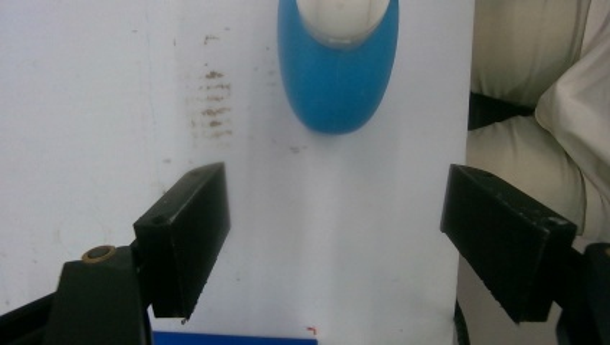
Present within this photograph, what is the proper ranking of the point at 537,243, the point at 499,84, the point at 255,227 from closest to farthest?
the point at 537,243 → the point at 255,227 → the point at 499,84

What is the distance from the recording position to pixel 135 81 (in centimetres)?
29.8

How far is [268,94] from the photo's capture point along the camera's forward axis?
11.58 inches

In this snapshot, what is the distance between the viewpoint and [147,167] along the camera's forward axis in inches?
12.13

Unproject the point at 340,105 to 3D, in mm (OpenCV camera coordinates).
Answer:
(15, -29, 135)

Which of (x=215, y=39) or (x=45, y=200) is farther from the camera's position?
(x=45, y=200)

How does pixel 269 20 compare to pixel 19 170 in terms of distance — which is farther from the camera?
pixel 19 170

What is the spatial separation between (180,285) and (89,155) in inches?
11.92

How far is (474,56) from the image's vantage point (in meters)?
0.424

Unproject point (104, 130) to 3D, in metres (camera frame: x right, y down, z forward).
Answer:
(-0.198, -0.042, 0.305)

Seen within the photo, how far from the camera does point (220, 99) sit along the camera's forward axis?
0.973 feet

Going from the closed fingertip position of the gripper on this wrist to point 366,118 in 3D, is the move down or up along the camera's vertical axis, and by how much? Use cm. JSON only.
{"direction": "up", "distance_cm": 3.3}

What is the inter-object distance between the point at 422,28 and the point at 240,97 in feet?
0.583

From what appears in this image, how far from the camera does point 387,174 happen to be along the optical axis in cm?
30.0

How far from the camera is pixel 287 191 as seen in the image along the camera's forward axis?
306 millimetres

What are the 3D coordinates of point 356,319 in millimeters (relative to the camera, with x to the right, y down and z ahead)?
(52, 151, 321)

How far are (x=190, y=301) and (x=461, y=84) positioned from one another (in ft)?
0.963

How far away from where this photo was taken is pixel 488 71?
1.425 ft

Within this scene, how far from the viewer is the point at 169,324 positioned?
331mm

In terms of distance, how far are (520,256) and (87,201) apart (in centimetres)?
36.5

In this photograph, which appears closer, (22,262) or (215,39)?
(215,39)

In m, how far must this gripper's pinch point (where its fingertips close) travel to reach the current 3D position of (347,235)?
0.205

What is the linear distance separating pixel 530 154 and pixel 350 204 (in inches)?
11.29

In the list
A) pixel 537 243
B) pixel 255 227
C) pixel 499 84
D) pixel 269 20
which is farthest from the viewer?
pixel 499 84

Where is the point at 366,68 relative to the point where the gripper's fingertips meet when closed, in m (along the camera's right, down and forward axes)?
(0.015, -0.050, 0.013)

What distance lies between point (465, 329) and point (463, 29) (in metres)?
0.292

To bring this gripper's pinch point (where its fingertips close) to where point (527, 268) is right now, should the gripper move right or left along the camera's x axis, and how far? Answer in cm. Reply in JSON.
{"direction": "right", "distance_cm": 4.2}
